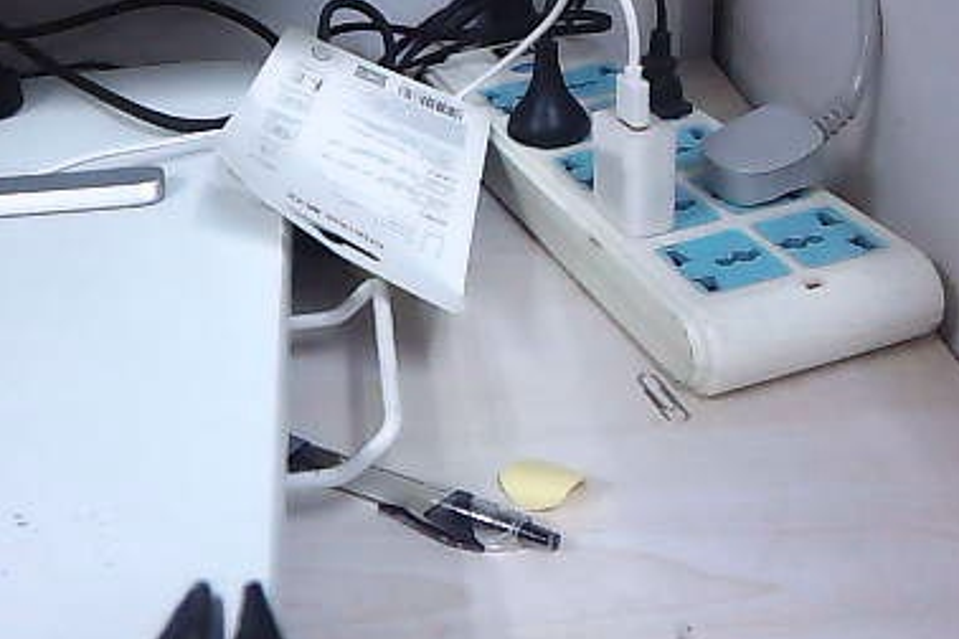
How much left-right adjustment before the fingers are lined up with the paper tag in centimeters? right by 1.2 cm
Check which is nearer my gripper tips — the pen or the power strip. the pen
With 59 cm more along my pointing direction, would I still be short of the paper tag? no
